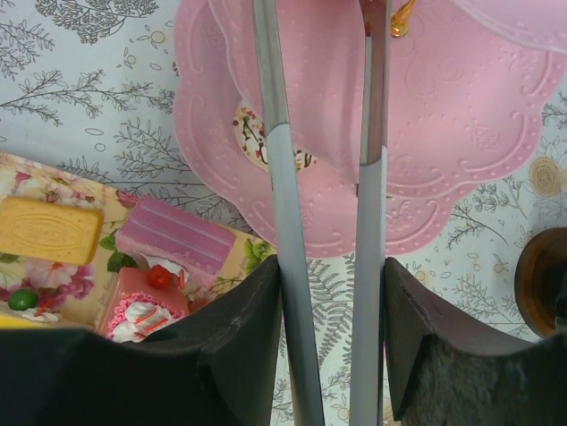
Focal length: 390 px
To carry the pink-red cake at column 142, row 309 over to the yellow biscuit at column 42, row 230, should the arm head toward the left side of the frame? Return JSON.
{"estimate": "yes"}
If the wrist camera were aimed at the pink-red cake, which way should it pan to aim at the yellow biscuit, left or right? Return JSON.
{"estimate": "left"}
Sweeping your gaze down the frame from its upper edge, which would you notice first, the yellow biscuit or the pink-red cake? Return JSON.
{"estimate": "the yellow biscuit"}
